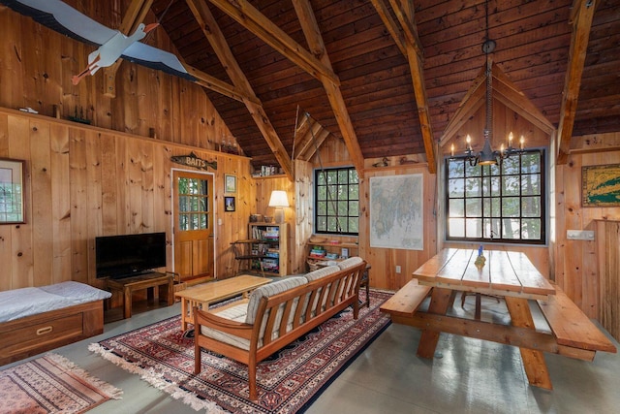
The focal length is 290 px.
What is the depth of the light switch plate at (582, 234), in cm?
382.8
